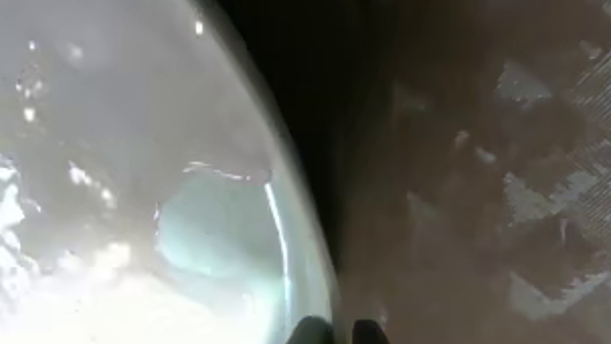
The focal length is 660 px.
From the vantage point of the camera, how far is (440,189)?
99 mm

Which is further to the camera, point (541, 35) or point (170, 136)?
point (170, 136)

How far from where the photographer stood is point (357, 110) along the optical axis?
0.096 meters

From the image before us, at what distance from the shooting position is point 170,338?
121 millimetres

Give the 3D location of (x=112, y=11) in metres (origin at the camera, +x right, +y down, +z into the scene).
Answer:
(-0.029, -0.024, 0.097)

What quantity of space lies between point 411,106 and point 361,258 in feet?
0.092

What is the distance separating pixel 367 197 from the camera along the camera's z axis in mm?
102

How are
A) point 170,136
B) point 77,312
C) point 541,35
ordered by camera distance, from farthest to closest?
point 77,312 > point 170,136 > point 541,35

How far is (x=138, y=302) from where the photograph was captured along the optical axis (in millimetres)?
120

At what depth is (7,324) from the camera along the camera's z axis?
0.431 feet

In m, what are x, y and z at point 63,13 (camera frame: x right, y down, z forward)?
(-0.037, -0.024, 0.100)

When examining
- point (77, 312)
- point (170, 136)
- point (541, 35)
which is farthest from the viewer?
point (77, 312)

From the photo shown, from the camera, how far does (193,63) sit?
97 mm

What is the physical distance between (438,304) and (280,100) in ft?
0.139

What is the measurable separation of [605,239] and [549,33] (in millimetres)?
33

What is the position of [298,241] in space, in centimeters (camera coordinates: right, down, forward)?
(-0.1, 1.1, 10.6)

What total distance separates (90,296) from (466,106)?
0.076 metres

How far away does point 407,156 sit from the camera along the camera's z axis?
3.84 inches

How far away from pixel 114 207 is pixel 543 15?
7.5 cm

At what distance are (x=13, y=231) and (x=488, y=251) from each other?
0.083m

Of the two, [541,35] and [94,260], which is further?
[94,260]

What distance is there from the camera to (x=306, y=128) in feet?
0.327

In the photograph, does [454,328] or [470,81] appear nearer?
[470,81]
